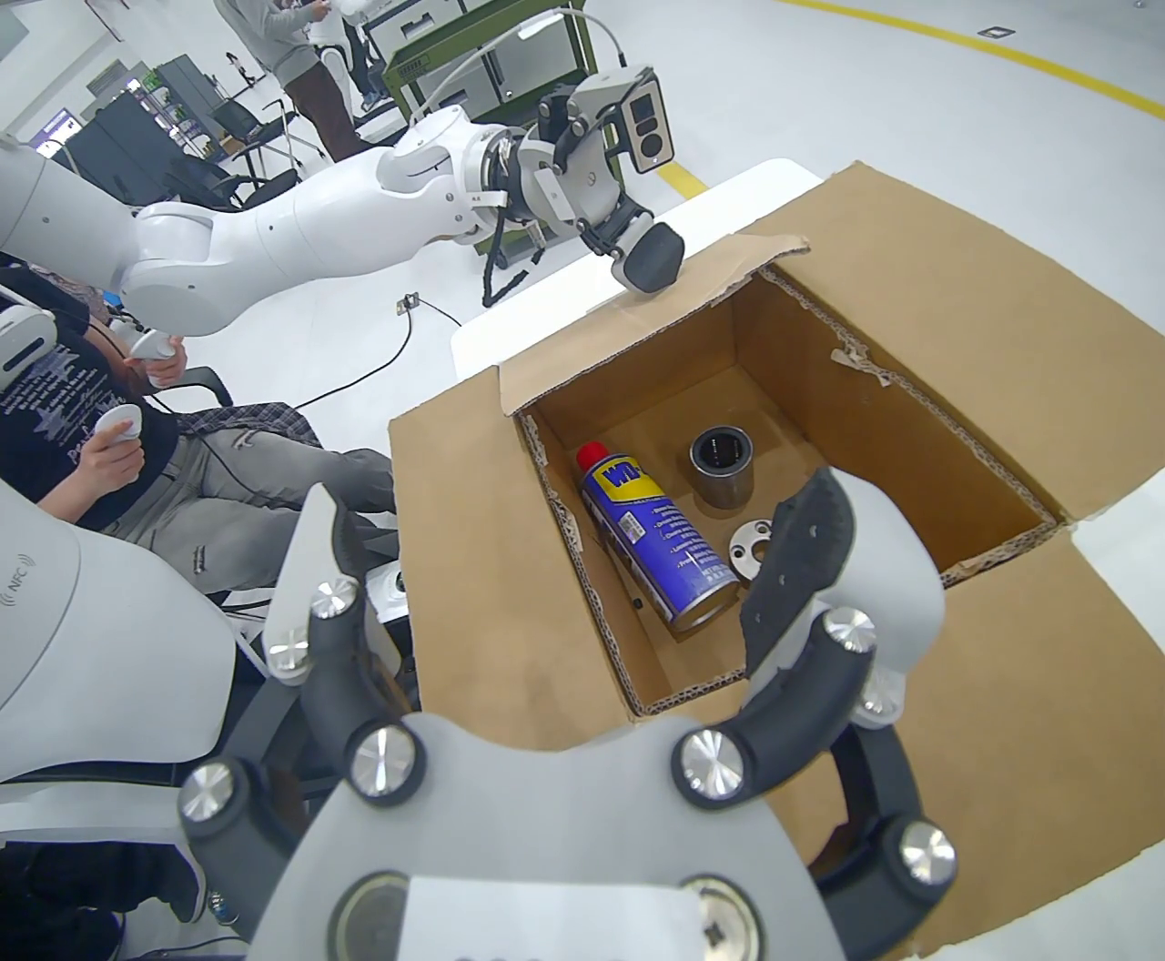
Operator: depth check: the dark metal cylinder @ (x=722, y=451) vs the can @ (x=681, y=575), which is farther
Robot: Looks like the dark metal cylinder.
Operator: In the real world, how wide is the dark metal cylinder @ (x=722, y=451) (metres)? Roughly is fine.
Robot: About 0.05 m.
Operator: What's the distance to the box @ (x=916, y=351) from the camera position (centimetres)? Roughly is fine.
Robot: It's roughly 25 cm from the lens.
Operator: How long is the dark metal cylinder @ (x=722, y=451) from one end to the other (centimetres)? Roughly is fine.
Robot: It's 8 cm long.
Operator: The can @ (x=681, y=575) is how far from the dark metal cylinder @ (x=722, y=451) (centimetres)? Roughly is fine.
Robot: Just about 12 cm.
